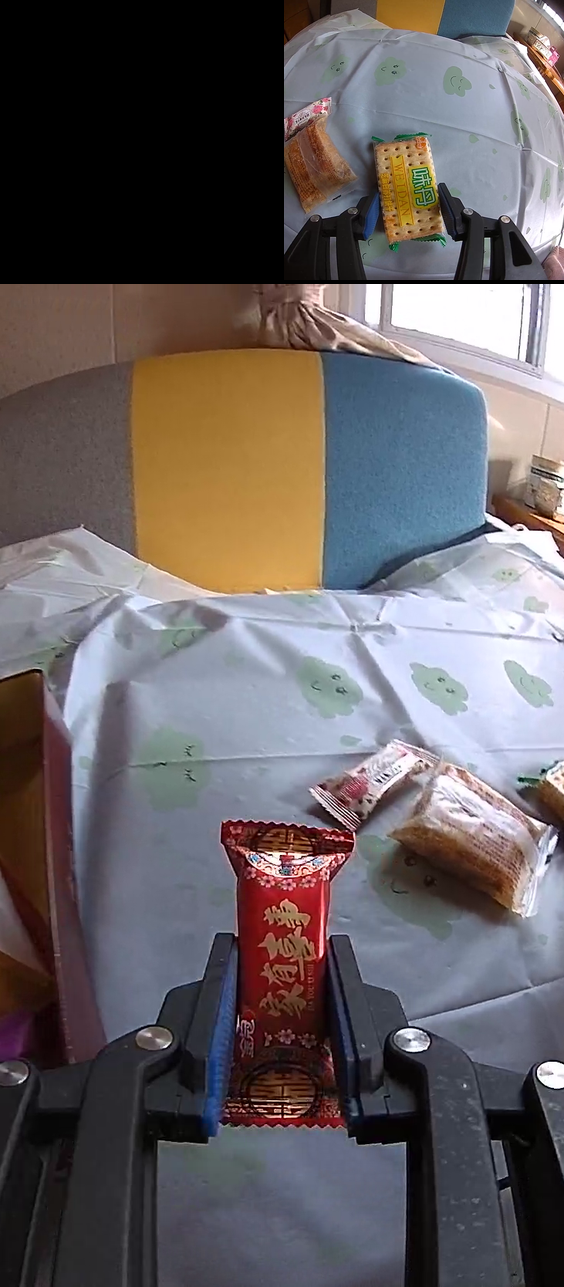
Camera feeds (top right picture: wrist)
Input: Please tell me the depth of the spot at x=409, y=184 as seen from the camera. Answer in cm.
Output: Approximately 9.9 cm
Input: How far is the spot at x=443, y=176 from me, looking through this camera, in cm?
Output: Approximately 12.6 cm
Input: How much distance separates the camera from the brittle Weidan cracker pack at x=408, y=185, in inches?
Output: Approximately 3.9 in
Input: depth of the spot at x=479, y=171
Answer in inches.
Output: Approximately 5.3 in
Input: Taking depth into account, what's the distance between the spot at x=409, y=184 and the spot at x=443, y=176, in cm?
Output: Approximately 4.0 cm
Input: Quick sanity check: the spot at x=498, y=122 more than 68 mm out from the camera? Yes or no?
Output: Yes
